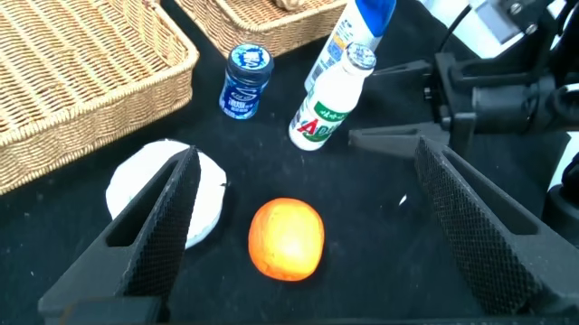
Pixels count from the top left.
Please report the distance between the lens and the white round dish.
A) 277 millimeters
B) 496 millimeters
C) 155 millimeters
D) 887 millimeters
A
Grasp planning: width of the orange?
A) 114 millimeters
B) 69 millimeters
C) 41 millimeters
B
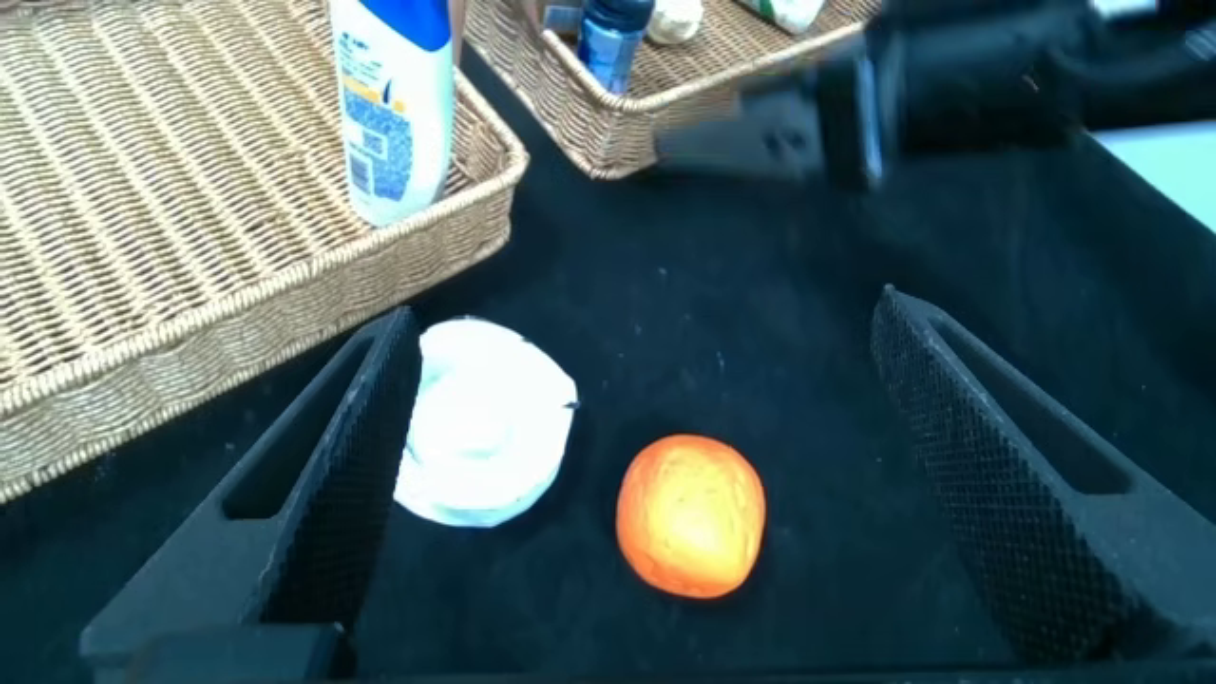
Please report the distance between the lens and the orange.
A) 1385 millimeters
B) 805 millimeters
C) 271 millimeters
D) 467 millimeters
C
